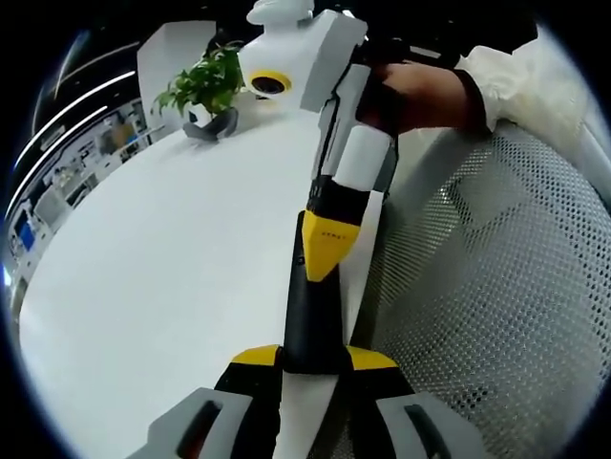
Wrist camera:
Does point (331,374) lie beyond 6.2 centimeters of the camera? yes
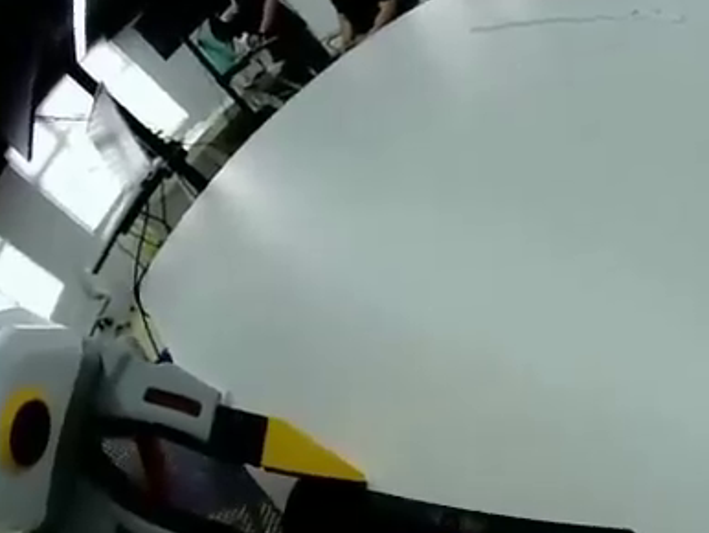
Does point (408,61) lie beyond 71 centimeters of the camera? no
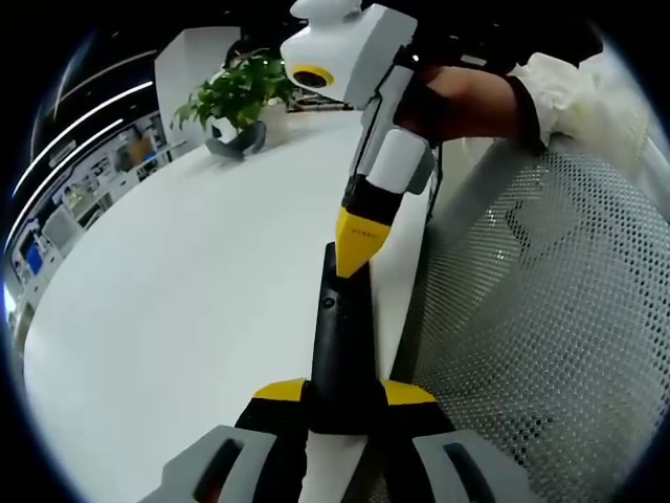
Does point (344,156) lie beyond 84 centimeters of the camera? no
